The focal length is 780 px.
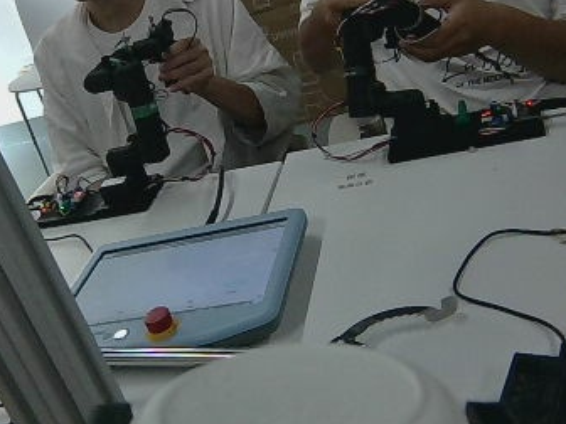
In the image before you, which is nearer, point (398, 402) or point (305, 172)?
point (398, 402)

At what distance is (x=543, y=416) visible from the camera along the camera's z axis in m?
0.598

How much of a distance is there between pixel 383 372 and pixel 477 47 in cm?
116.9

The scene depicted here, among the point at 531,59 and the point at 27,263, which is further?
the point at 531,59

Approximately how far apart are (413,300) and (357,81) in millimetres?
363

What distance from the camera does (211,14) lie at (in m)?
1.480

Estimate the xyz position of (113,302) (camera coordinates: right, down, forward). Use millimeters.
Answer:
(-196, 104, 907)

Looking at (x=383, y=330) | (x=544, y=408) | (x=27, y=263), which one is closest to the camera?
(x=27, y=263)

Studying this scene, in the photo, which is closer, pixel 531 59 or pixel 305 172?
pixel 305 172

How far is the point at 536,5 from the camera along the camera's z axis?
1.341m

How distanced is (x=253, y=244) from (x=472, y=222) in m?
0.247

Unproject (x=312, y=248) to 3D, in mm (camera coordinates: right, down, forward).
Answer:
(34, 42, 933)

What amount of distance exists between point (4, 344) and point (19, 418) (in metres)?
0.058

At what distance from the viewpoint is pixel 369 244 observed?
2.967 feet

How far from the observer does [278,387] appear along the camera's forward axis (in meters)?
0.138

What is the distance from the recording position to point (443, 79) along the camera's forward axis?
4.512 feet

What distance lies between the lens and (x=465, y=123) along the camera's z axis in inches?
40.90

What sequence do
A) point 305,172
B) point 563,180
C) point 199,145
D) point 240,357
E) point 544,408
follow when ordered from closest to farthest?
point 240,357 < point 544,408 < point 563,180 < point 305,172 < point 199,145

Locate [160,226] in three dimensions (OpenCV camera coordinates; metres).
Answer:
(-0.170, 0.020, 1.085)

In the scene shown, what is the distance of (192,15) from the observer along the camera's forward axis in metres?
1.473

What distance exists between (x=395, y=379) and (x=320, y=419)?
0.058 ft

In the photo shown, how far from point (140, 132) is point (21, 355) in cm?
72.8

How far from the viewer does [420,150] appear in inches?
41.01
